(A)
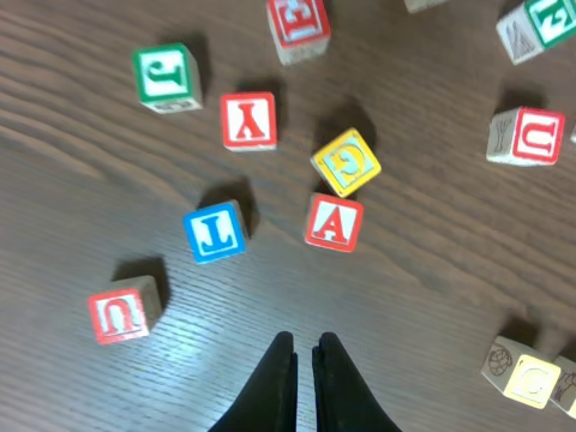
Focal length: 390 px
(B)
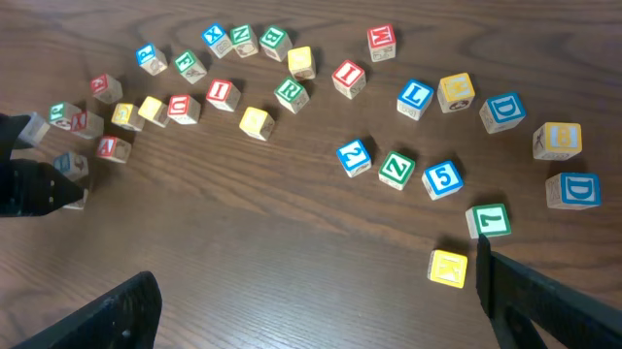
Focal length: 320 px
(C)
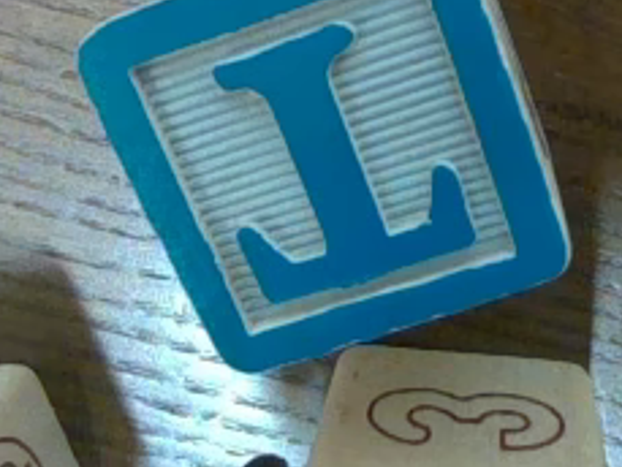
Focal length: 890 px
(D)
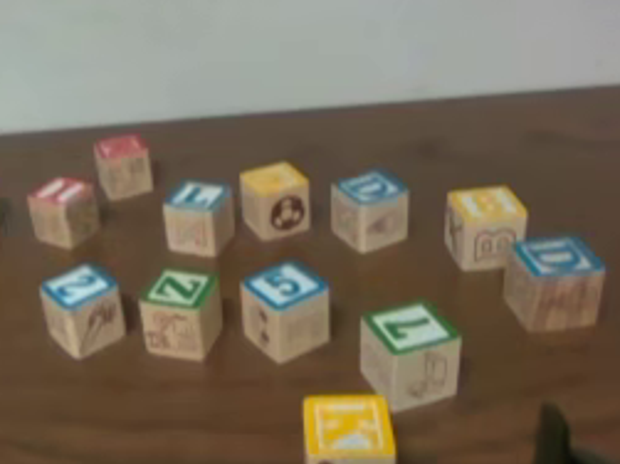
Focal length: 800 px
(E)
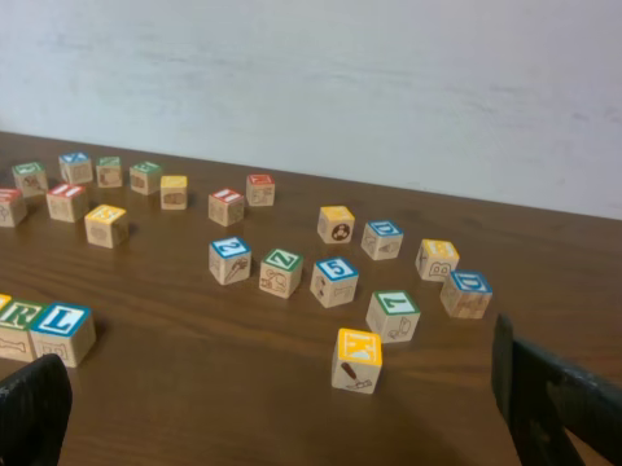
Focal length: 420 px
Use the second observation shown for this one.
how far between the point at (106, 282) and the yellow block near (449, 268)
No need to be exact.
Approx. 433 millimetres.

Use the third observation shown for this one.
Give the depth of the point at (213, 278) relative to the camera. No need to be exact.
Approx. 72 millimetres.

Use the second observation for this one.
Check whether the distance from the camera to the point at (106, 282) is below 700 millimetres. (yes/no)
Yes.

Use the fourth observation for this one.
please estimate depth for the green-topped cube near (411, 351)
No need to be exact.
Approx. 337 millimetres.

